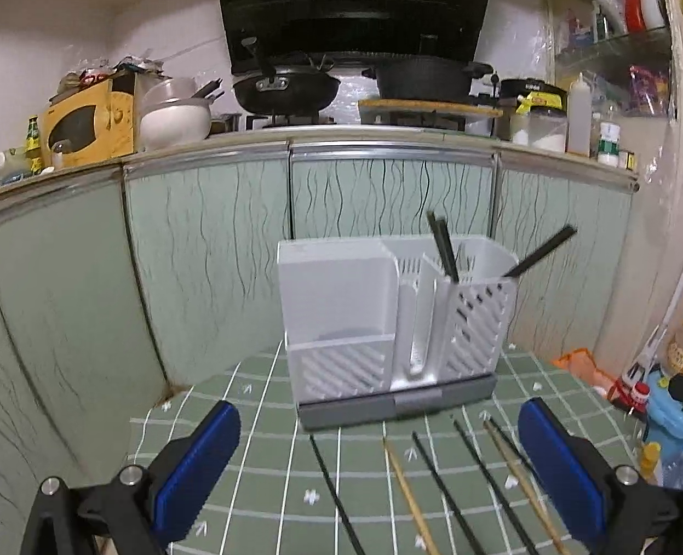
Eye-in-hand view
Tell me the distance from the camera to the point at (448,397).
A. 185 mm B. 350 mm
B. 350 mm
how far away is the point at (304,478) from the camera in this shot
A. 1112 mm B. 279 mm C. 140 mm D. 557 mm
B. 279 mm
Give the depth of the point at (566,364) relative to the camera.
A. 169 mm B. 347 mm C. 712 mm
C. 712 mm
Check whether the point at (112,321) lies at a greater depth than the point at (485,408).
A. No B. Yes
B. Yes
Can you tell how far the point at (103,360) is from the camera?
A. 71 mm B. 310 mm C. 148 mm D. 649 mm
D. 649 mm
